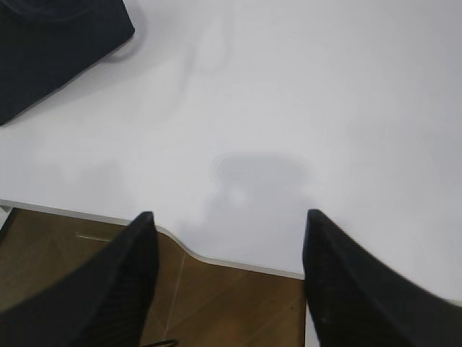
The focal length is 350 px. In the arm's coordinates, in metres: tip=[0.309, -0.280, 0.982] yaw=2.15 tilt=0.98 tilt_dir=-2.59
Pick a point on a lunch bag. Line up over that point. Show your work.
Lunch bag: at (58, 43)
Where the gripper would land: (215, 325)
Gap right in the picture ≈ -0.183 m
Gap up in the picture ≈ 0.293 m
Picture right, in the arm's axes = (cos(yaw), sin(yaw)) = (cos(2.15), sin(2.15)) = (-0.547, 0.837)
Picture up, in the arm's axes = (-sin(yaw), cos(yaw)) = (-0.837, -0.547)
Move = gap right × picture right + gap up × picture up = -0.183 × (-0.547, 0.837) + 0.293 × (-0.837, -0.547) = (-0.145, -0.313) m
Goal = tip + move = (0.309, -0.280) + (-0.145, -0.313) = (0.164, -0.593) m
Length of the move = √((-0.145)² + (-0.313)²) = 0.345 m
Lined up to begin with (within 0.02 m)? 0.345 ≥ 0.02, so no
